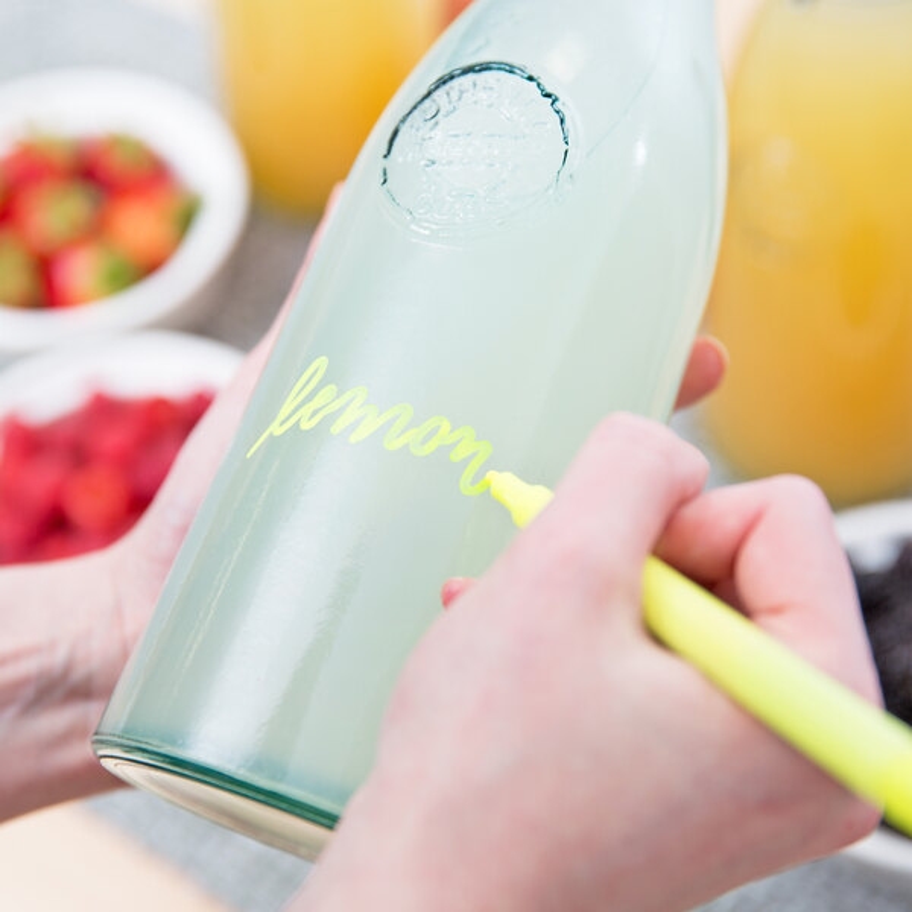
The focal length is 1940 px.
Measured in 3D, the distance from the embossed seal on bottle located at 476,149 to the bottle base located at 221,798 is 0.172 m.
The embossed seal on bottle appears at a camera distance of 0.489 m.
The distance of the spot at 762,365 from the spot at 699,151 is about 0.192 m.
Compared with the bottle base located at 221,798, the spot at 762,365 is farther from the lens by 0.236 m.
